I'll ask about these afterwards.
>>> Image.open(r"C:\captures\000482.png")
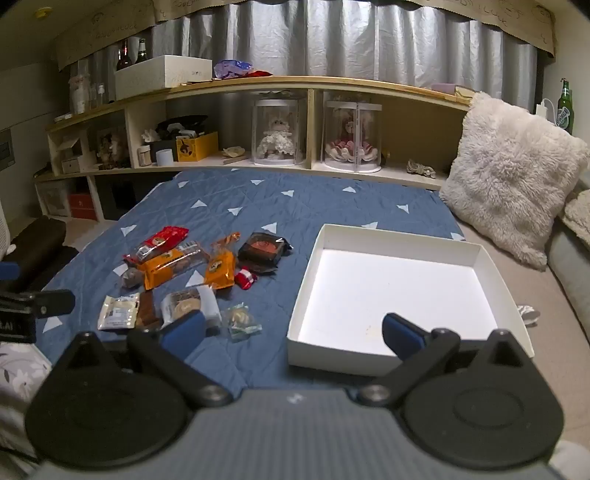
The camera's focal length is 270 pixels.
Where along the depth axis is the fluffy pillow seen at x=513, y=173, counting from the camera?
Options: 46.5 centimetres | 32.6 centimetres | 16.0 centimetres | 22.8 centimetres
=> 46.5 centimetres
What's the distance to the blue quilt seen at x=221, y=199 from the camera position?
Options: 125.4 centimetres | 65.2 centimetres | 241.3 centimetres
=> 65.2 centimetres
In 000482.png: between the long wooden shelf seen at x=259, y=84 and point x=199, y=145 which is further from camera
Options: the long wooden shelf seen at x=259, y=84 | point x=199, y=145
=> point x=199, y=145
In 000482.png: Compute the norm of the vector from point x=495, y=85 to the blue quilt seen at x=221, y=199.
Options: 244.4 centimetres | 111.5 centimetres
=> 111.5 centimetres
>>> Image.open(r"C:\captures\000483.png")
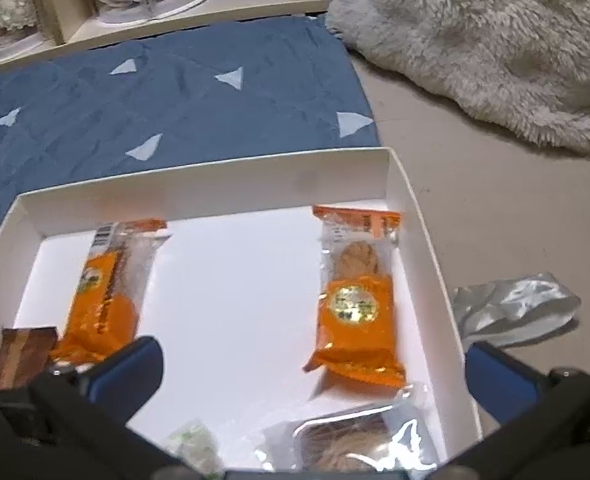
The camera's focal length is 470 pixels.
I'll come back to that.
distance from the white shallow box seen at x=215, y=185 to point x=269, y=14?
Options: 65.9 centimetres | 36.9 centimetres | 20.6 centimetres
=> 36.9 centimetres
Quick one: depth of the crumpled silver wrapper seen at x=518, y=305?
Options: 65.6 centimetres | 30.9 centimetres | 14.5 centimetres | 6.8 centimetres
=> 30.9 centimetres
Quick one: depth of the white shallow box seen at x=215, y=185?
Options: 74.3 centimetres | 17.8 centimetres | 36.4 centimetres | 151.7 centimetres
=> 36.4 centimetres
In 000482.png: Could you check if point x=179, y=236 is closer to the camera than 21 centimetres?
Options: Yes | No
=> No
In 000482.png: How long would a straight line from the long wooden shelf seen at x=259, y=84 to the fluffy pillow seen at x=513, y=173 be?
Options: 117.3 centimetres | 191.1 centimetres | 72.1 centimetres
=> 72.1 centimetres
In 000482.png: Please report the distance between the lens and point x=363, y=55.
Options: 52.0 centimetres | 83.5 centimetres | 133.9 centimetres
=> 83.5 centimetres
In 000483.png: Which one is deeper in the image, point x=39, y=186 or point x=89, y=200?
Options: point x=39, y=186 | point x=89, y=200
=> point x=39, y=186
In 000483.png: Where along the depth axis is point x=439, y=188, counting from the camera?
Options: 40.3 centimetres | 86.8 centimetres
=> 40.3 centimetres
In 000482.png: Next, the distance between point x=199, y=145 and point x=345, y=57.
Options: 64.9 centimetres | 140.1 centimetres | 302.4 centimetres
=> 64.9 centimetres
